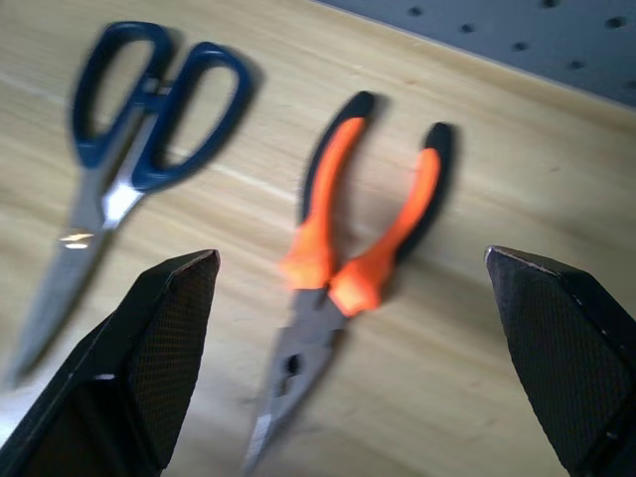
Give me the depth of the surface at (147, 376).
=> approximately 2.5 in
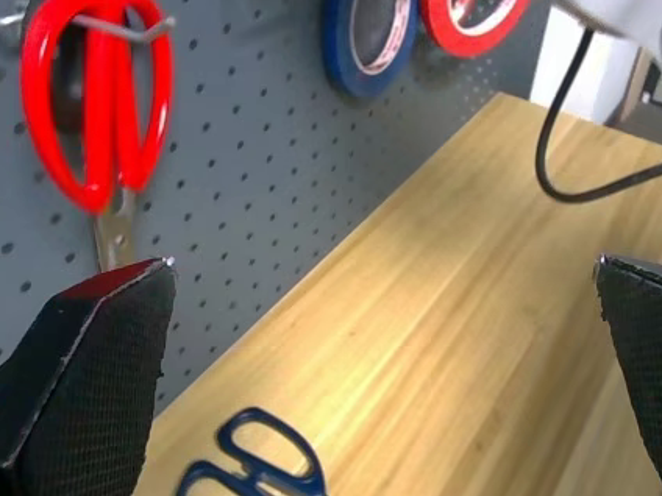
Give me the depth of the surface at (494, 347).
=> approximately 17.4 in
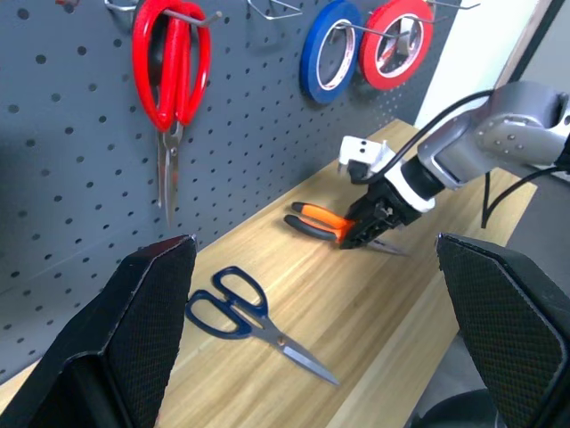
Give me the depth of the surface at (120, 387).
=> approximately 2.4 in
